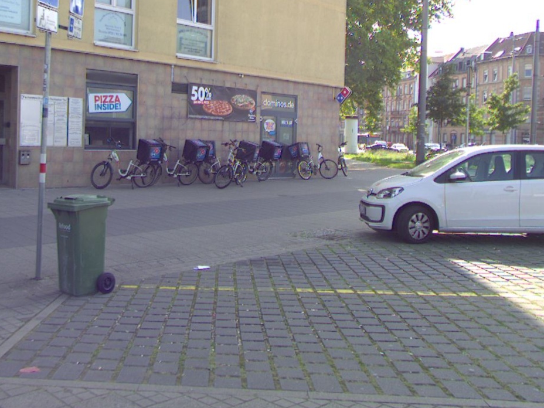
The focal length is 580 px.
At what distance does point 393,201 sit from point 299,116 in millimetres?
11659

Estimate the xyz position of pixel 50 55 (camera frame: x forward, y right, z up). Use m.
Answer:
(13.01, -5.25, 3.36)

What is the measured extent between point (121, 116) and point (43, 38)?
2937 mm

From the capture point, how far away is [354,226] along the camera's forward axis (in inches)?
419

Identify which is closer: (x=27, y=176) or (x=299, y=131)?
(x=27, y=176)

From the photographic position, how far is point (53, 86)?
13.2 m

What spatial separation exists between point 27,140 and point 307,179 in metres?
9.58

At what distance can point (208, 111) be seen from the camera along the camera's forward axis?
1717 cm

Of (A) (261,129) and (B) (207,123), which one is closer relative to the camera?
(B) (207,123)

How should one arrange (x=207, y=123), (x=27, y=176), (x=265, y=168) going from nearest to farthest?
(x=27, y=176), (x=207, y=123), (x=265, y=168)

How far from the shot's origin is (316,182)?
1839 centimetres

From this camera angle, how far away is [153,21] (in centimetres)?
1514

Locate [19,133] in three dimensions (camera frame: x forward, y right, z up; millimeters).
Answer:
(12665, -5792, 1535)

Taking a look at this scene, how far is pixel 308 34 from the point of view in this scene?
66.8ft

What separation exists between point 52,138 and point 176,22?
4.95m

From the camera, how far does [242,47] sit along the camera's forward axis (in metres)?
18.0

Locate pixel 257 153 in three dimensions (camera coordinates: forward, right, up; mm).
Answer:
(16830, -426, 1412)

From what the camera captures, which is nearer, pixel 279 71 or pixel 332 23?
pixel 279 71

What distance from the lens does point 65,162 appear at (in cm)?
1369

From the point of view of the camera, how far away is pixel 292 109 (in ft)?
66.5

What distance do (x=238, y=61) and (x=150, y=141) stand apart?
490cm

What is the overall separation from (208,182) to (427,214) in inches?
322

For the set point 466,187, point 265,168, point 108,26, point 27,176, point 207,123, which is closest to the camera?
point 466,187
